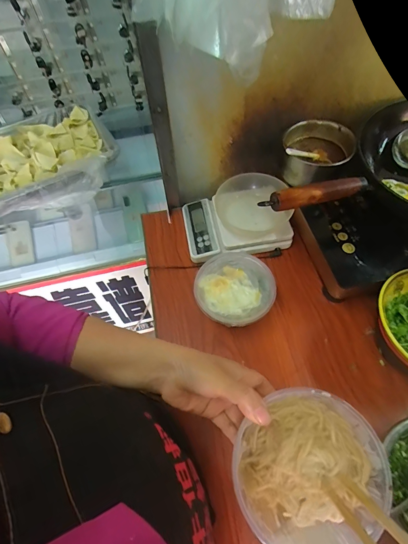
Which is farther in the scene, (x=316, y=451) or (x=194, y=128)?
(x=194, y=128)

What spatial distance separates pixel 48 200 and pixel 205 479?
26.24 inches

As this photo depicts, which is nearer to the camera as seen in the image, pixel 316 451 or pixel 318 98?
pixel 316 451

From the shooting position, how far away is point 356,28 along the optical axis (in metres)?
0.515

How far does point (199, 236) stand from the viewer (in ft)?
2.204

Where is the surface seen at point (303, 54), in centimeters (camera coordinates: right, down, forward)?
(16.8, -36.6, 51.4)

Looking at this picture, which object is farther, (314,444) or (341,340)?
(341,340)

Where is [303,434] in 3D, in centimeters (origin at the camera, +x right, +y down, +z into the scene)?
(9.3, 15.1, 28.5)

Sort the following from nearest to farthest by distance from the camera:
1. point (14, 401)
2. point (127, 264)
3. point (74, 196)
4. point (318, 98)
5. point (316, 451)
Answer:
point (14, 401)
point (316, 451)
point (318, 98)
point (74, 196)
point (127, 264)

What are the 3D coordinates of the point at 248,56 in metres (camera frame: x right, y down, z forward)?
(0.050, -0.244, 0.346)

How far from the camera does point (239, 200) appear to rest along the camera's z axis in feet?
2.251

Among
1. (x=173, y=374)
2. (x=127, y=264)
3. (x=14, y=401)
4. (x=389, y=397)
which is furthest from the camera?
(x=127, y=264)

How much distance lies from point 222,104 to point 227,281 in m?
0.330

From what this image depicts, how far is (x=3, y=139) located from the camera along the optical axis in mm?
808

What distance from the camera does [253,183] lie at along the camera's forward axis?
0.679 metres

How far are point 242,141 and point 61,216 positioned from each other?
0.697m

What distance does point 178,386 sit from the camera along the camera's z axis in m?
0.318

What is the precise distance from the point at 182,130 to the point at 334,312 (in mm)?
461

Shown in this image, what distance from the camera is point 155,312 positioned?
59.9 cm

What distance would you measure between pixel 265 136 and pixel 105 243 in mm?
712

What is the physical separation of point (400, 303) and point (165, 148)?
1.724 ft

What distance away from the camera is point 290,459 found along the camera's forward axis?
0.920 ft

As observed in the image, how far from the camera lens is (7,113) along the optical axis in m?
0.977
